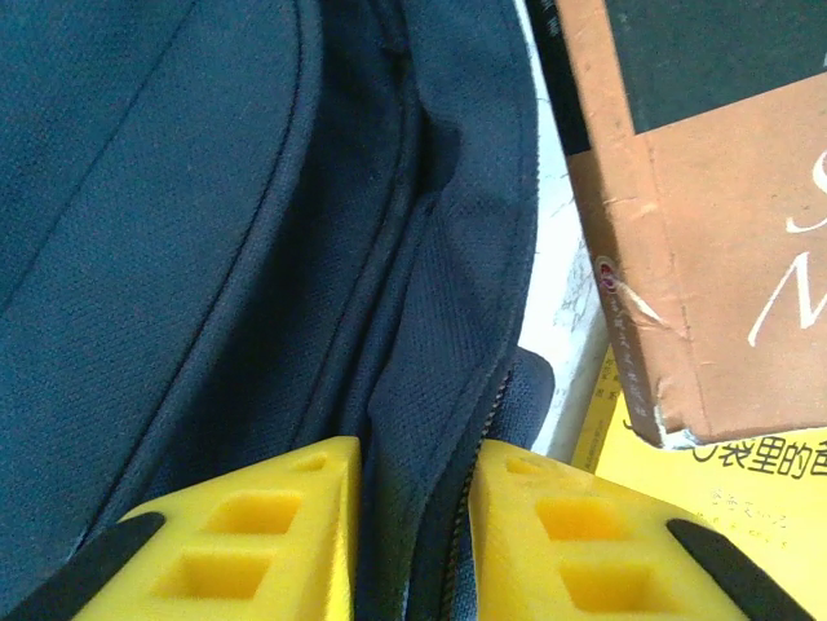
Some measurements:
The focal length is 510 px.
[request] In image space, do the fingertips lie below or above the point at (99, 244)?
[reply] below
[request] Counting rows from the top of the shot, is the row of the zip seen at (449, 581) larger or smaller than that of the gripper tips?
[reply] larger
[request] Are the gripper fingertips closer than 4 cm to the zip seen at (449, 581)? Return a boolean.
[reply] true
